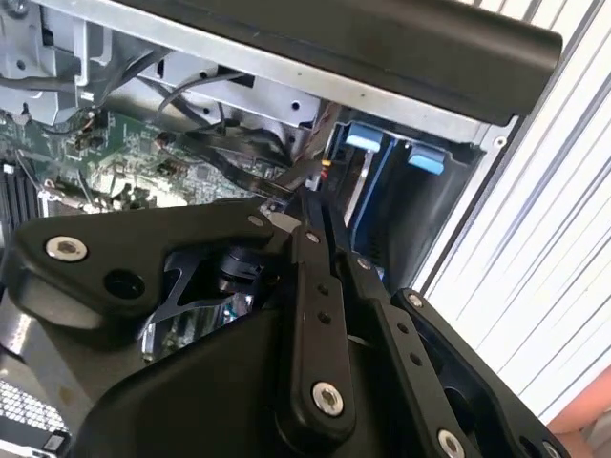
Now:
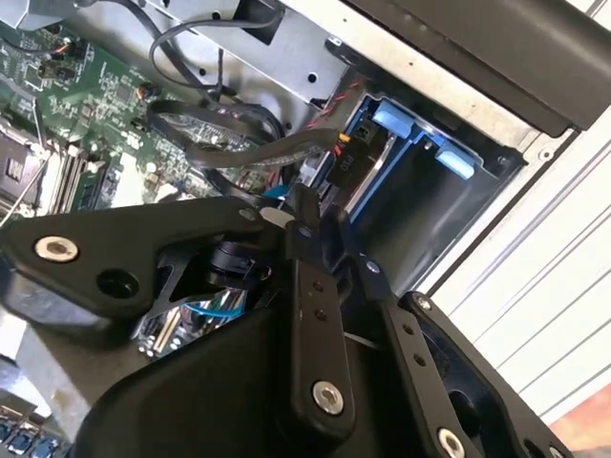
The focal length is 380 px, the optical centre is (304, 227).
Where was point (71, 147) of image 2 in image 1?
[114, 201]
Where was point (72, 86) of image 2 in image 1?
[103, 150]
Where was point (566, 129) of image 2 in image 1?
[511, 117]
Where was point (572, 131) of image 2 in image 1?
[517, 117]
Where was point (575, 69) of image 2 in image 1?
[504, 67]
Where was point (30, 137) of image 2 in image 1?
[81, 201]
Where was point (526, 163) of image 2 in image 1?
[485, 152]
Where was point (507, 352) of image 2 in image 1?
[549, 302]
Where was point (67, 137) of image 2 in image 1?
[109, 193]
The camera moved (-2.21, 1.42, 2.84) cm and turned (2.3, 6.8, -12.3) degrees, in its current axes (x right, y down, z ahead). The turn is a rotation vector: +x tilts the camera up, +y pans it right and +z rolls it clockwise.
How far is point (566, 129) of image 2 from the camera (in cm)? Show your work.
Match in image 1: (511, 117)
Lens distortion: small
With the camera's turn undone = (511, 117) rotated by (-2.3, -6.8, 12.3) degrees = (470, 178)
Parallax in x = 470 - 566 = -96 px
Pixels from centre = 470 - 304 = 166 px
Depth = (focal length * move right - pixels from centre * move ahead) / parallax = (380 * (-2.21) - 166 * 2.84) / (-96) = (-839.8 - 471.44) / (-96) = -1311.24 / (-96) = 13.7 cm
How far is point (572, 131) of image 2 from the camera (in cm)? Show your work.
Match in image 1: (517, 117)
Lens distortion: small
With the camera's turn undone = (517, 117) rotated by (-2.3, -6.8, 12.3) degrees = (475, 179)
Parallax in x = 475 - 572 = -97 px
Pixels from centre = 475 - 304 = 171 px
Depth = (focal length * move right - pixels from centre * move ahead) / parallax = (380 * (-2.21) - 171 * 2.84) / (-97) = (-839.8 - 485.64) / (-97) = -1325.44 / (-97) = 13.7 cm
